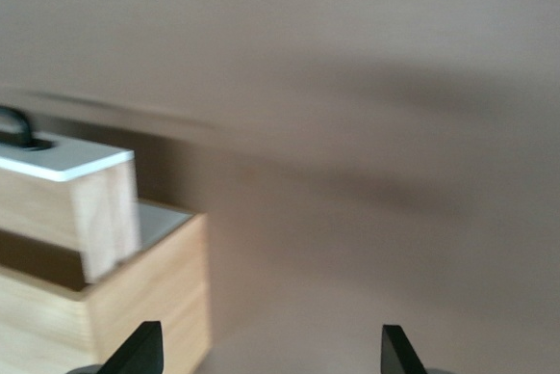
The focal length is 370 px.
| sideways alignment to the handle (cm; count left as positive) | +25 |
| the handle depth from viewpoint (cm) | 35 |
